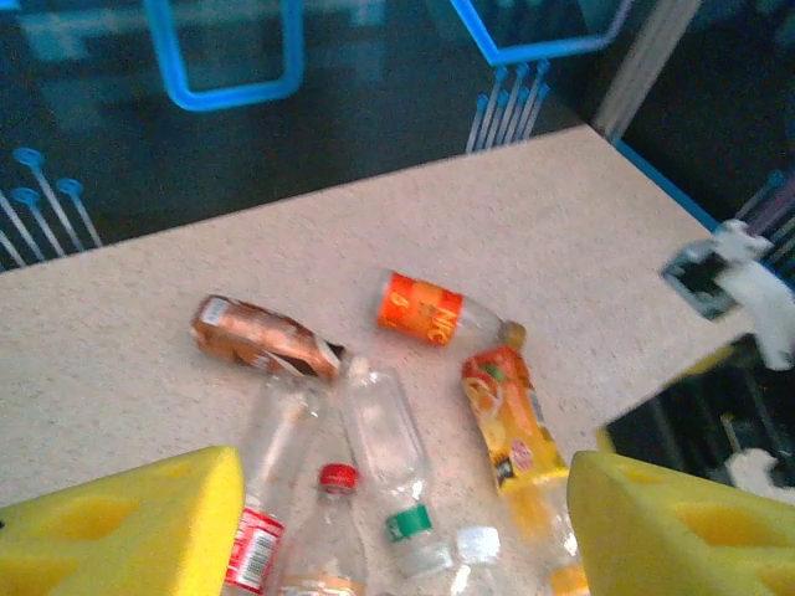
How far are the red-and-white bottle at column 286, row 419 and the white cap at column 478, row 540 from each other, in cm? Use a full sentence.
A straight line from the red-and-white bottle at column 286, row 419 to the white cap at column 478, row 540 would be 18 centimetres long.
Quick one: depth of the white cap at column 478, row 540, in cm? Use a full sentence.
The range from the camera to the white cap at column 478, row 540 is 36 centimetres.
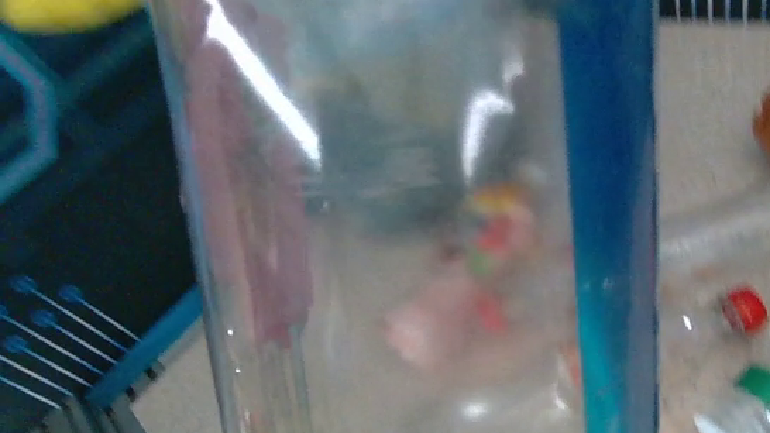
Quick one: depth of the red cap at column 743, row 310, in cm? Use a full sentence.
The range from the camera to the red cap at column 743, row 310 is 34 centimetres.
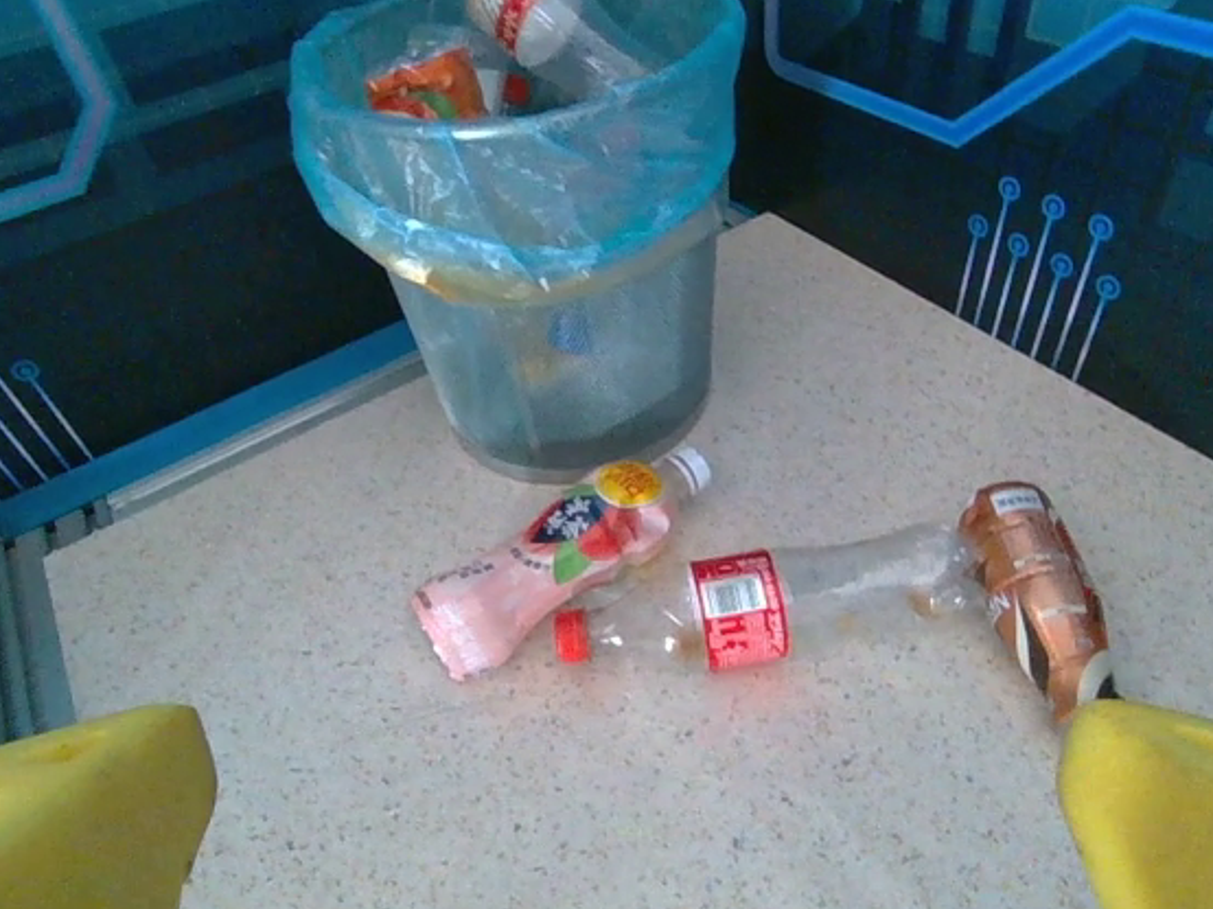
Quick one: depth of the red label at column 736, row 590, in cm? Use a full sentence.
The range from the camera to the red label at column 736, row 590 is 47 centimetres.
